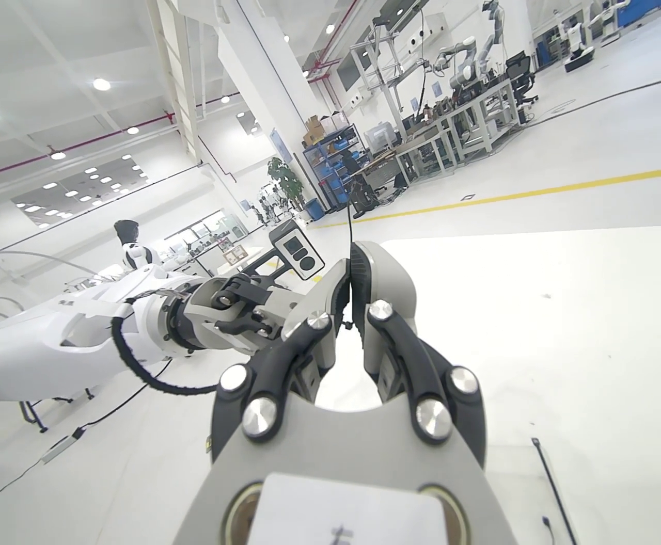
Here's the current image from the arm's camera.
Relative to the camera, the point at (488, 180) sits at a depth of 2.71m.
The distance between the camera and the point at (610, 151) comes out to 1.94m.
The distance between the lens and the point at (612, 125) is 2.27m.
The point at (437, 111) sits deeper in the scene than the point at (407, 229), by 1.08m.
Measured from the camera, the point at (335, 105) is 6.43m away.
